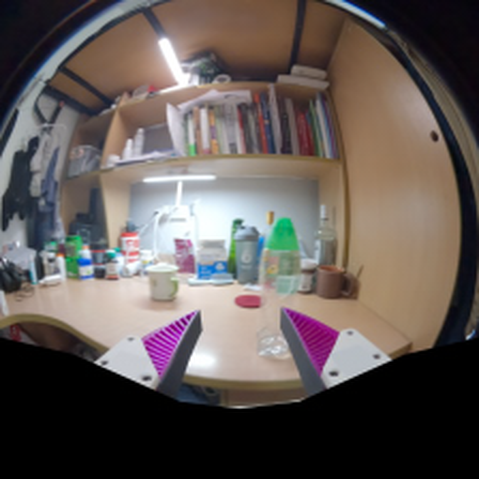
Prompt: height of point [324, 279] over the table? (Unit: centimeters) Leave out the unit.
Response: 6.1

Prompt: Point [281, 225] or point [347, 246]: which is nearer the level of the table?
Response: point [347, 246]

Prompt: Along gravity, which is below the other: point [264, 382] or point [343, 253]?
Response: point [264, 382]

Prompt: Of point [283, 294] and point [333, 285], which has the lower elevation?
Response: point [333, 285]

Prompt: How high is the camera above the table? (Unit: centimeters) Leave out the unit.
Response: 21.2

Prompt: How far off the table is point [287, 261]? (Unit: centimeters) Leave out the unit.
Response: 16.8

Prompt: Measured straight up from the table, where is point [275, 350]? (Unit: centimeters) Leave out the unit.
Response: 1.8

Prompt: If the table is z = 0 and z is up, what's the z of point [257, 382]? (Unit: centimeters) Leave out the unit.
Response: 0.0

